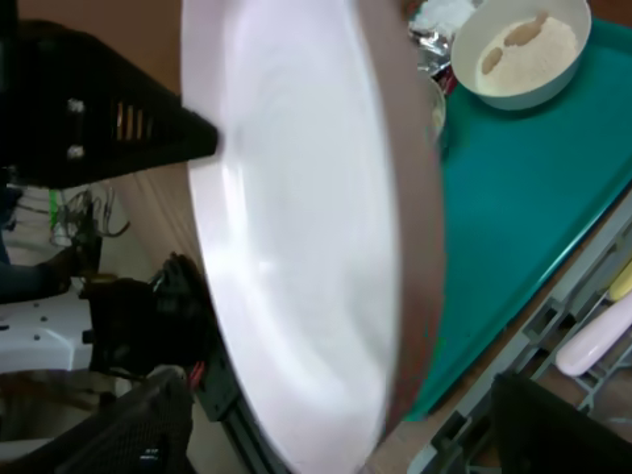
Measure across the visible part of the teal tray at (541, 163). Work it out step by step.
Physical span: about 15.8 cm
Edges: (447, 147), (569, 250)
Span in pixels = sqrt((569 - 447)^2 + (250 - 147)^2) = 160 px
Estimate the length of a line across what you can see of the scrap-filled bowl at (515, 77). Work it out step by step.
Physical span: about 11.3 cm
Edges: (452, 55), (579, 55)
Span in pixels = 579 - 452 = 127 px
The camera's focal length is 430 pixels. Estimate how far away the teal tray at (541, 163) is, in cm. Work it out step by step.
Depth = focal length * physical span / span in pixels = 430 * 15.8 / 160 = 42.5 cm
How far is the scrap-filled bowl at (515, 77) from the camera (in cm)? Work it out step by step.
Depth = focal length * physical span / span in pixels = 430 * 11.3 / 127 = 38.3 cm
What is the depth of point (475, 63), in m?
0.437
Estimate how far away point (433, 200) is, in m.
0.084
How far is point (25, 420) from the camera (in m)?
2.004
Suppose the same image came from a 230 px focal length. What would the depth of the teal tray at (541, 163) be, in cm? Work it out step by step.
Depth = focal length * physical span / span in pixels = 230 * 15.8 / 160 = 22.7 cm
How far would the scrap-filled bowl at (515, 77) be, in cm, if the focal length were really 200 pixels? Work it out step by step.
Depth = focal length * physical span / span in pixels = 200 * 11.3 / 127 = 17.8 cm
